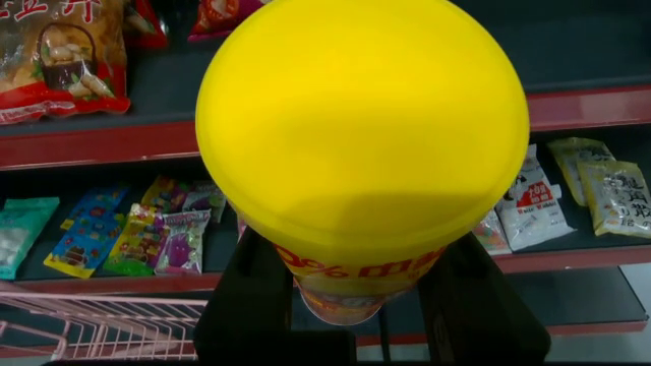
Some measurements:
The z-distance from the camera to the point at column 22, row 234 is 81.5 cm.
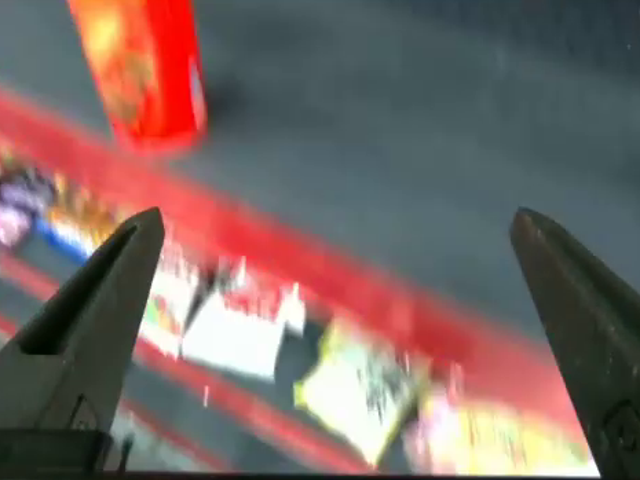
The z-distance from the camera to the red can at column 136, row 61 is 22.7 cm.
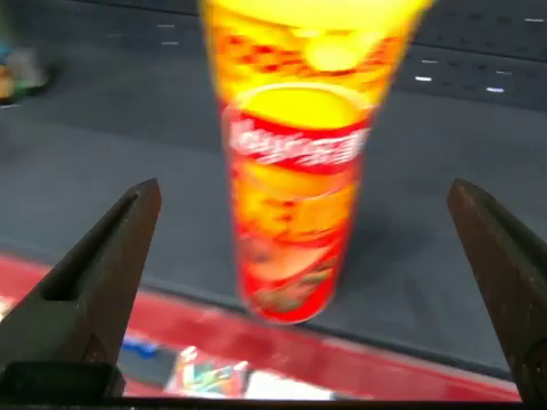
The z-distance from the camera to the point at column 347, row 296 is 25.6 cm.
